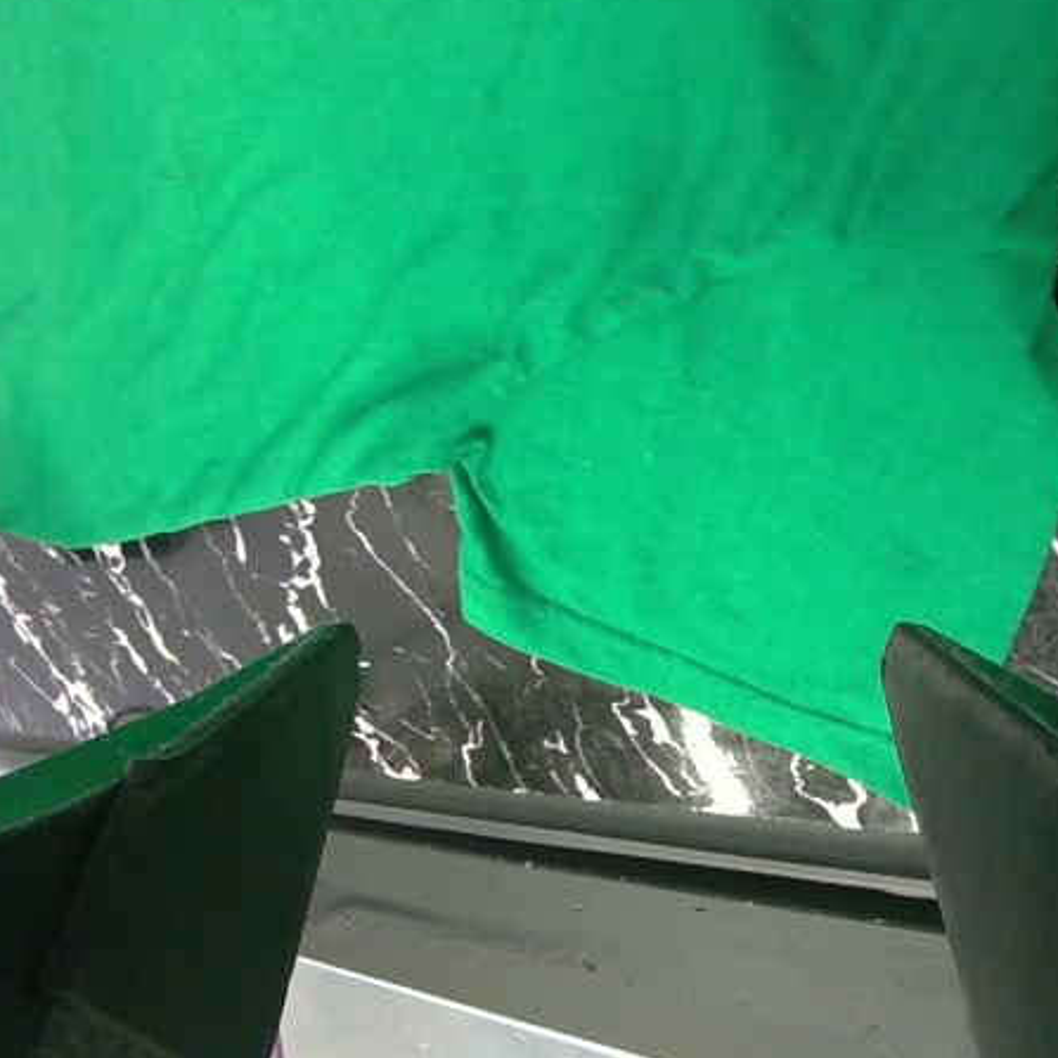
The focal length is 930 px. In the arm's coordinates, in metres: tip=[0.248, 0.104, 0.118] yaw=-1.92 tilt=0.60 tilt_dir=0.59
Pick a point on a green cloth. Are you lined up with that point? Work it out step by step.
Green cloth: pixel (659, 242)
Going straight down, the gripper lands at: (828, 409)
Offset right in the image ~ -0.045 m
Offset up in the image ~ 0.036 m
Image right, in the arm's axes = (cos(yaw), sin(yaw)) = (cos(-1.92), sin(-1.92)) = (-0.342, -0.940)
Image up, in the arm's axes = (-sin(yaw), cos(yaw)) = (0.940, -0.342)
Move = offset right * image right + offset up * image up = -0.045 * (-0.342, -0.940) + 0.036 * (0.940, -0.342) = (0.049, 0.030) m
Goal = tip + move = (0.248, 0.104) + (0.049, 0.030) = (0.297, 0.134) m
Distance to move = sqrt(0.049**2 + 0.030**2) = 0.057 m
Lined up (within 0.02 m)? 0.057 >= 0.02, so no
